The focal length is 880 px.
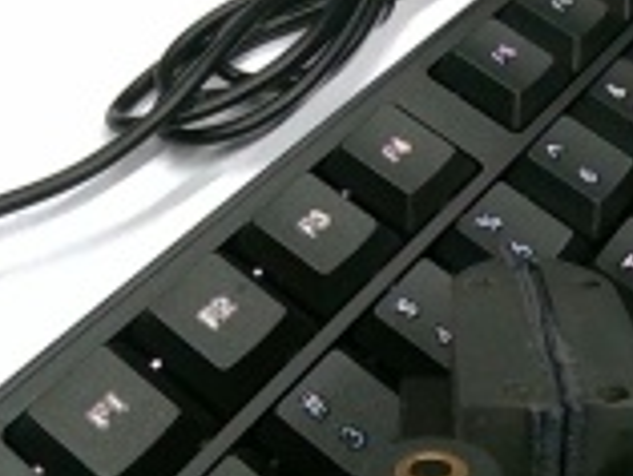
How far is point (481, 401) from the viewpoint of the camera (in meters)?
0.075

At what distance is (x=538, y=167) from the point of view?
134 millimetres

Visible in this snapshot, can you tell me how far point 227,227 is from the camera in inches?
5.07

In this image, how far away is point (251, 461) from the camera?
108 millimetres

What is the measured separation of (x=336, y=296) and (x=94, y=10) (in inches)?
3.63

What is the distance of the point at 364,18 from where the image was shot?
171 mm

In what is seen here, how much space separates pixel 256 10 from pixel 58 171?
0.051 m

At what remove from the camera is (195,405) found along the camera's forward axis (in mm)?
115

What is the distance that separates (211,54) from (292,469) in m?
0.083

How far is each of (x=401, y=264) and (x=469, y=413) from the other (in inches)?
2.10

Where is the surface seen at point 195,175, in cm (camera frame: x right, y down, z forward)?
(-2.0, -1.1, 15.8)

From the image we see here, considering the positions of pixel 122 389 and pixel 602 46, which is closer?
pixel 122 389

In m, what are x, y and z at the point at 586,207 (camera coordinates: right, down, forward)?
(0.042, -0.005, 0.131)

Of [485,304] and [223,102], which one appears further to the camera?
[223,102]

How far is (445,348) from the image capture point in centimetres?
11.3

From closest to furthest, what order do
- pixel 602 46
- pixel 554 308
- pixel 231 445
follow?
pixel 554 308 → pixel 231 445 → pixel 602 46

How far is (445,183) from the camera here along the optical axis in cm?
13.3

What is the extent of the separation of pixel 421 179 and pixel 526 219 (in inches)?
0.66

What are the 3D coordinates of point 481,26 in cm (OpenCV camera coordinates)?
(2.9, -3.7, 15.1)

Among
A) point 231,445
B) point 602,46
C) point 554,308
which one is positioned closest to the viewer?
point 554,308

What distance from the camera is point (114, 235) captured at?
151 millimetres

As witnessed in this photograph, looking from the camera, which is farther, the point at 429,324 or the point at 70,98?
the point at 70,98
